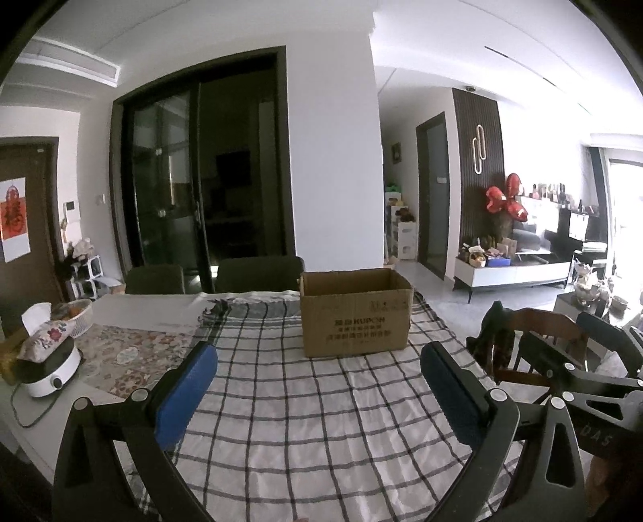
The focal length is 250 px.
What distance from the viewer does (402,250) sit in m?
3.69

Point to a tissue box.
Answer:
(44,333)

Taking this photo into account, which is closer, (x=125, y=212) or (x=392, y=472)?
(x=392, y=472)

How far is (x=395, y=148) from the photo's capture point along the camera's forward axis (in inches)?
156.75

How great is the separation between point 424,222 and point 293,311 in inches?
128.69

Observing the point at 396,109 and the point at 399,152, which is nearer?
the point at 396,109

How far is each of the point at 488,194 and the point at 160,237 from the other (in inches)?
126.09

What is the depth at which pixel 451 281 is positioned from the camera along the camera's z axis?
261.8cm

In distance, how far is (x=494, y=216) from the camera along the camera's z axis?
2225mm

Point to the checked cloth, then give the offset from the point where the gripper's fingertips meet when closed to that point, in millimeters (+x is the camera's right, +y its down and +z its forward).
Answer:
(305, 413), offset (-23, 204, 239)

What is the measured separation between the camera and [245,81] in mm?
1385

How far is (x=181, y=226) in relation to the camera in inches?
65.95

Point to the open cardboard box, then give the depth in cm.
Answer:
(356,317), 48.8 cm

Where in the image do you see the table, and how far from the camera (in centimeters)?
(141, 304), 81.3 centimeters

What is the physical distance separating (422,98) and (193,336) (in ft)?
10.89

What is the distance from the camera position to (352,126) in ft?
4.52

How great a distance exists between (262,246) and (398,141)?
11.380 feet

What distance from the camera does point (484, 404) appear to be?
6.0 cm

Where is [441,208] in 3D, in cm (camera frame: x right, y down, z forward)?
(159.2, -84.0, 284.9)

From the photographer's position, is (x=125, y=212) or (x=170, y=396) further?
(x=125, y=212)

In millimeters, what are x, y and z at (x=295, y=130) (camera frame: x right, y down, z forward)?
(-144, -904, 1381)
